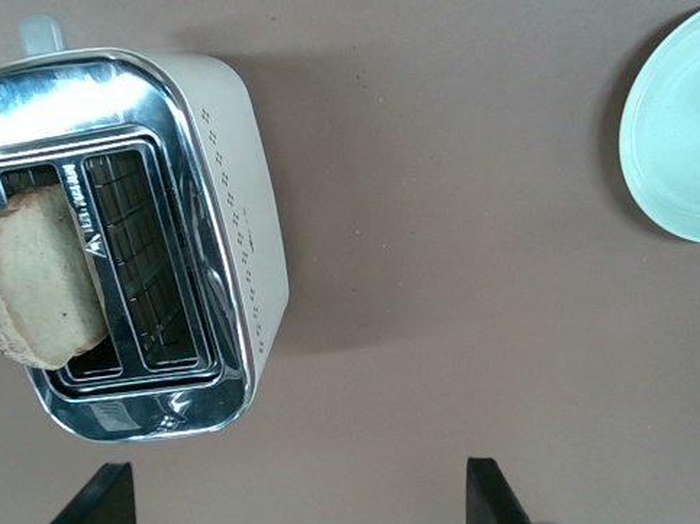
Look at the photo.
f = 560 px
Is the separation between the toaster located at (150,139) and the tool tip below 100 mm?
no
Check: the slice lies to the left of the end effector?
yes
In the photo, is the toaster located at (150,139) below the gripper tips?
no
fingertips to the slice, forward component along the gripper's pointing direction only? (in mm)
158 mm
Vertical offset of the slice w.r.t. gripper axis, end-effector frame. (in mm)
36 mm up
